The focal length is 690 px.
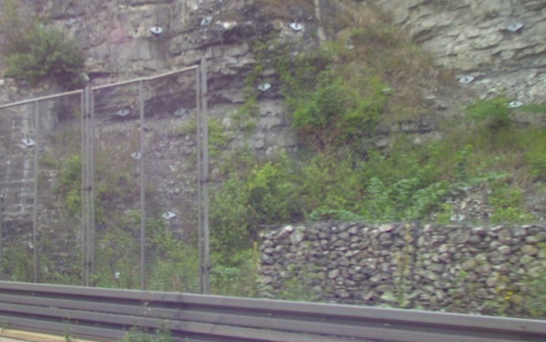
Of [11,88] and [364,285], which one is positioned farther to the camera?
[11,88]

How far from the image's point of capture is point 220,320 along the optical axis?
25.3ft

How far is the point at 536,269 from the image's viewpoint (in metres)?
7.61

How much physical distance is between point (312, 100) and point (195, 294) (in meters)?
7.63

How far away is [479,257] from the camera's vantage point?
792 cm

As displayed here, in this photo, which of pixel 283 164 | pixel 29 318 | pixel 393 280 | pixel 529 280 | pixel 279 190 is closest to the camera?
pixel 529 280

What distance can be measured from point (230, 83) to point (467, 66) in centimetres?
551

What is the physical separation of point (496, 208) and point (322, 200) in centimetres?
332

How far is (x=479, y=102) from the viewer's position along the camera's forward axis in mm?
16292

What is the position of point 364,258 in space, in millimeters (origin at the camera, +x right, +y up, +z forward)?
(1069, -1023, 8450)

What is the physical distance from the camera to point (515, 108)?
15982mm

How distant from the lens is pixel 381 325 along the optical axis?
6.91m

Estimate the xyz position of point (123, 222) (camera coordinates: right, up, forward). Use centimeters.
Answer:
(-323, -108, 1451)

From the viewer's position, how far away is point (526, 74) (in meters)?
16.7

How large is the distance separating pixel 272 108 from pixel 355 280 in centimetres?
862

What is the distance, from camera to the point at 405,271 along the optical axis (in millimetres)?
7782

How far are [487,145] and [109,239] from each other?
8.24 meters

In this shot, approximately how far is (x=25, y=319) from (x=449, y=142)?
365 inches

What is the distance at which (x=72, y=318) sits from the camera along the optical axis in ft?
29.1

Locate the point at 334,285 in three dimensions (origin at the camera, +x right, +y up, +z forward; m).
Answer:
(0.70, -1.30, 8.16)

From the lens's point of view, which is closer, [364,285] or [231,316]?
[231,316]

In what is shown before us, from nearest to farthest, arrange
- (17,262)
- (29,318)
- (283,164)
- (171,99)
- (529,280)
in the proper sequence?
(529,280) → (29,318) → (17,262) → (283,164) → (171,99)

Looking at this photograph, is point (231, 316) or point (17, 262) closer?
point (231, 316)
